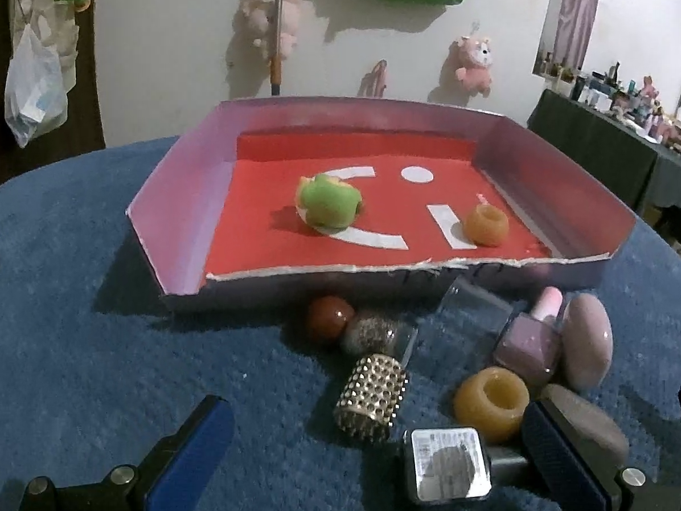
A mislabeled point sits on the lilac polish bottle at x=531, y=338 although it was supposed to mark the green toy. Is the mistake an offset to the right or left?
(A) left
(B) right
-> B
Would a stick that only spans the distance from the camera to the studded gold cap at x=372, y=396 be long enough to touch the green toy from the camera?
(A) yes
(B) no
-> B
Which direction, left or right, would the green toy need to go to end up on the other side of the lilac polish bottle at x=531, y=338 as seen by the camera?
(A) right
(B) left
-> A
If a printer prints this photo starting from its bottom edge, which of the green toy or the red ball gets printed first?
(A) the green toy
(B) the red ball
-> B
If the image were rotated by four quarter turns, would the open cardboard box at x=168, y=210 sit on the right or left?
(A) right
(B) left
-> B
